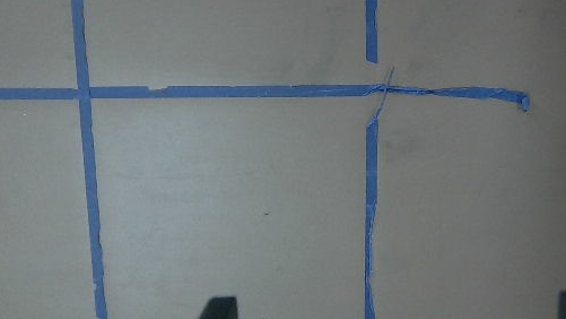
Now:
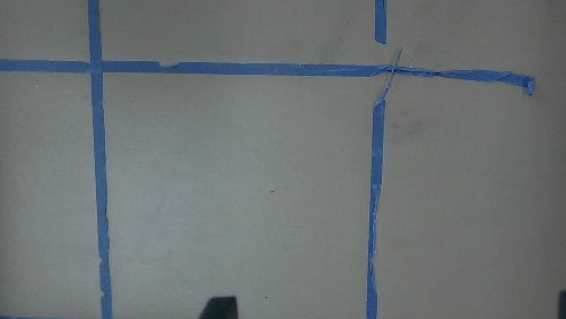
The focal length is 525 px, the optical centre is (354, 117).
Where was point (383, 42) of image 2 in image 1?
[375, 61]
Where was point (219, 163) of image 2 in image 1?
[212, 187]
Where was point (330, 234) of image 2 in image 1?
[326, 255]
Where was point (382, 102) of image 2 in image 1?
[375, 121]
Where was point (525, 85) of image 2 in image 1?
[520, 101]
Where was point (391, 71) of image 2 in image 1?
[383, 91]
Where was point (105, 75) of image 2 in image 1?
[93, 101]
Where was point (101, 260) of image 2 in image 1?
[95, 287]
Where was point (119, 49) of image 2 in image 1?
[106, 74]
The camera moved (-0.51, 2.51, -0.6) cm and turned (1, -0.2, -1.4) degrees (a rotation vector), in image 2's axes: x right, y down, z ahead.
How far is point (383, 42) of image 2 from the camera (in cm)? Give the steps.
In image 1: (375, 61)
Lens distortion: small
Corrected for the turn = (375, 61) rotated by (-1, 0.2, 1.4) degrees = (378, 71)
Parallax in y = 71 − 42 = 29 px
Pixels from centre = 71 − 117 = -46 px
Depth = (focal length × move down − pixels from centre × move ahead) ÷ parallax = (525 × 2.51 − (-46) × (-0.6)) ÷ 29 = (1317.75 − 27.6) ÷ 29 = 1290.15 ÷ 29 = 44.5 cm
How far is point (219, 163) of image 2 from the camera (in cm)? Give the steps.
In image 1: (212, 187)
Lens distortion: small
Corrected for the turn = (212, 187) rotated by (-1, 0.2, 1.4) degrees = (212, 193)
Parallax in y = 193 − 163 = 30 px
Pixels from centre = 193 − 117 = 76 px
Depth = (focal length × move down − pixels from centre × move ahead) ÷ parallax = (525 × 2.51 − 76 × (-0.6)) ÷ 30 = (1317.75 − (-45.6)) ÷ 30 = 1363.35 ÷ 30 = 45.4 cm
